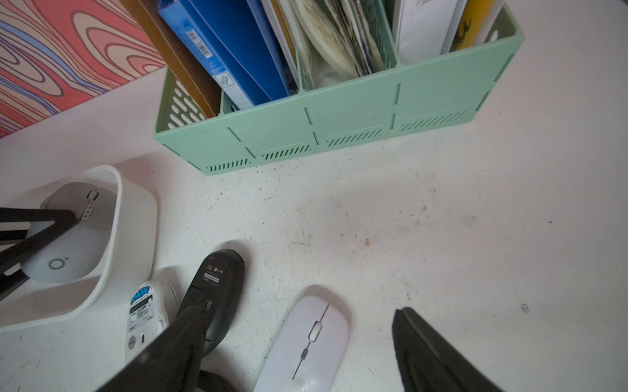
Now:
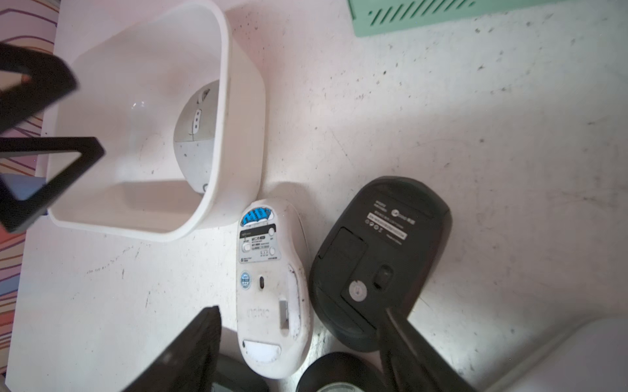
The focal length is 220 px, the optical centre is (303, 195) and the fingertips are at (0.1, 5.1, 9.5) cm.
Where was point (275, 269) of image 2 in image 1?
[151, 324]
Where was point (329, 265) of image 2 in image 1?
[183, 310]
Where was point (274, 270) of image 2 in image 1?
[150, 325]
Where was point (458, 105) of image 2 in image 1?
[253, 207]
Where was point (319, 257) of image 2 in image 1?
[179, 309]
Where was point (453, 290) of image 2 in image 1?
[258, 307]
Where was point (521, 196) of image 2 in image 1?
[279, 247]
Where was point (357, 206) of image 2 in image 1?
[199, 271]
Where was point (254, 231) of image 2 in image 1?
[139, 305]
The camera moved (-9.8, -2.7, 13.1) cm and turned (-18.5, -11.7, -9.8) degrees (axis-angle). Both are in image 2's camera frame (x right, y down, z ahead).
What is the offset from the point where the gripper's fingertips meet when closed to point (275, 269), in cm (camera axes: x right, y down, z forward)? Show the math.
In image 1: (151, 324)
Lens distortion: small
Without the rotation = (151, 324) rotated by (18.5, 11.7, 9.8) degrees = (211, 215)
Shift in x = 211 − 275 = -64 px
Pixels from centre = 211 − 303 = -92 px
Depth = (focal length × move right − pixels from centre × move ahead) / shift = (220 × (-9.8) − (-92) × 13.1) / (-64) = (-2156 − (-1205.2)) / (-64) = -950.8 / (-64) = 14.9 cm
Right of the camera ≈ -1.9 cm
Down from the camera ≈ 4.6 cm
From the fingertips = (right, down, depth) − fingertips = (-1.9, 4.6, 14.9) − (0.1, 5.1, 9.5) = (-2.0, -0.5, 5.4) cm
Between the fingers? no
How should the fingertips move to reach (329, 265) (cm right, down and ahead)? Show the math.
In image 1: (183, 310)
Lens distortion: small
Without the rotation = (183, 310) rotated by (18.5, 11.7, 9.8) degrees = (235, 210)
Shift in x = 235 − 329 = -94 px
Pixels from centre = 235 − 303 = -68 px
Depth = (focal length × move right − pixels from centre × move ahead) / shift = (220 × (-9.8) − (-68) × 13.1) / (-94) = (-2156 − (-890.8)) / (-94) = -1265.2 / (-94) = 13.5 cm
Right of the camera ≈ 1.6 cm
Down from the camera ≈ 4.0 cm
From the fingertips = (right, down, depth) − fingertips = (1.6, 4.0, 13.5) − (0.1, 5.1, 9.5) = (1.5, -1.1, 4.0) cm
Between the fingers? no
